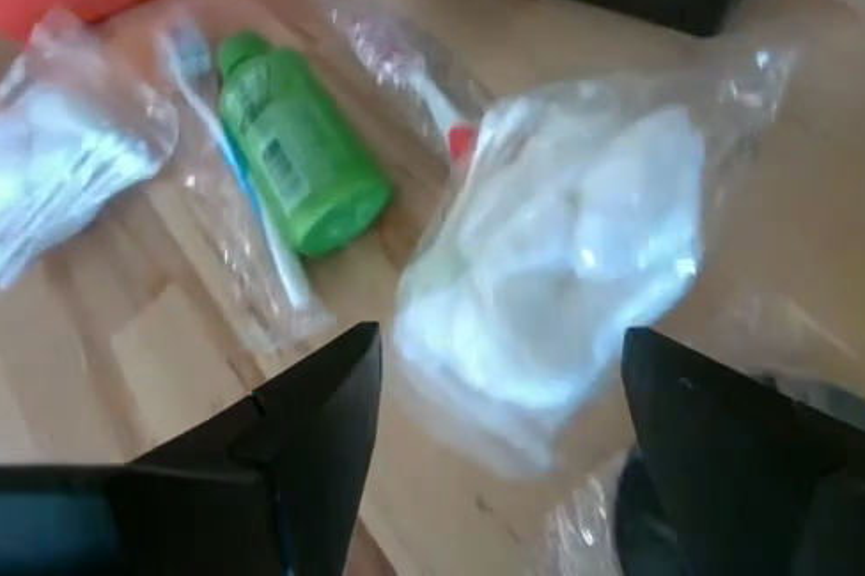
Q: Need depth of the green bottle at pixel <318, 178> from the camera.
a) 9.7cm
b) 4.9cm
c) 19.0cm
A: c
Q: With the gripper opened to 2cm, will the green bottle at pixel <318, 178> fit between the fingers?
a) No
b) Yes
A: a
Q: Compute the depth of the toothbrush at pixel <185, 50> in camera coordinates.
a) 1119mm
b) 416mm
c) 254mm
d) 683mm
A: c
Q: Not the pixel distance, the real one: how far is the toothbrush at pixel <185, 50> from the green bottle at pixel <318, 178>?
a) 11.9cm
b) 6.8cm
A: a
